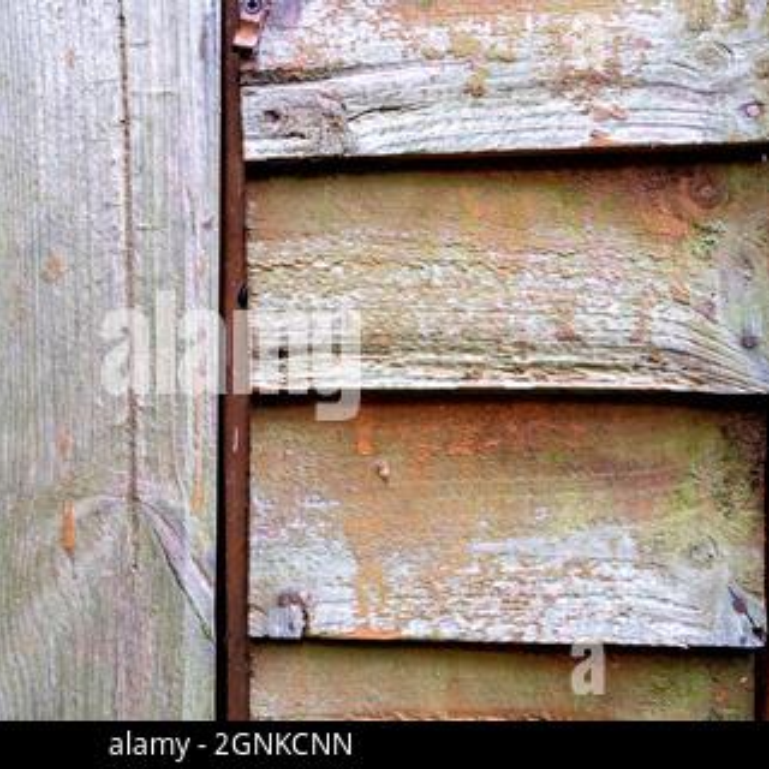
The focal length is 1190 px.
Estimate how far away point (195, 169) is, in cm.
55.7
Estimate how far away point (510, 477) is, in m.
0.561
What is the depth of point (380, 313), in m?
0.555
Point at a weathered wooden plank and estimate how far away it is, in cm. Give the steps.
Position in the image: (493, 683)
Edge pixels: (253, 683), (753, 688)
Size in the image = sqrt((753 - 253)^2 + (688 - 683)^2) = 500 px
Actual size ≈ 24.0 cm
Depth = focal length * actual size / size in the image = 1190 * 24.0 / 500 = 57.1 cm
